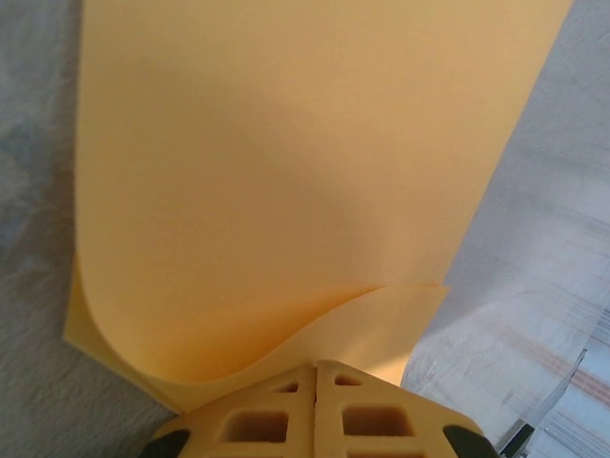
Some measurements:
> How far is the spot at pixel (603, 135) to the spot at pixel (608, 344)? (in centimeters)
~53.0 centimeters
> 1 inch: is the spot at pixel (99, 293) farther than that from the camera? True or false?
true
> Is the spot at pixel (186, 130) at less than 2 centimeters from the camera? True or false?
false
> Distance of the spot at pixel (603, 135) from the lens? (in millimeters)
~174 millimeters
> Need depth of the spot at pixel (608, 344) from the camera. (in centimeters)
~56.0 centimeters
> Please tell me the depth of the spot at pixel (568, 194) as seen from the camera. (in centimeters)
~17.5 centimeters
